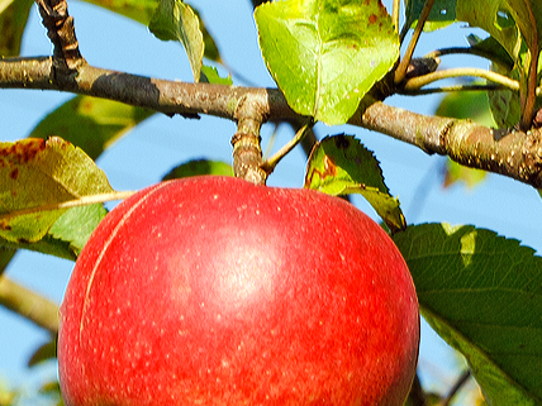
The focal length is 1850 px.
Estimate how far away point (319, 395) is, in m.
0.40
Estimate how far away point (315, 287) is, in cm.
39.5
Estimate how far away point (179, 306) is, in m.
0.39
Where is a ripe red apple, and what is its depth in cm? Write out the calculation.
Position in the image: (236, 345)
Edge pixels: (60, 352), (415, 339)
Size in pixels = √((415 − 60)² + (352 − 339)²) = 355 px
True size ≈ 7.7 cm
Distance = focal length × true size ÷ size in pixels = 1850 × 7.7 ÷ 355 = 40.1 cm
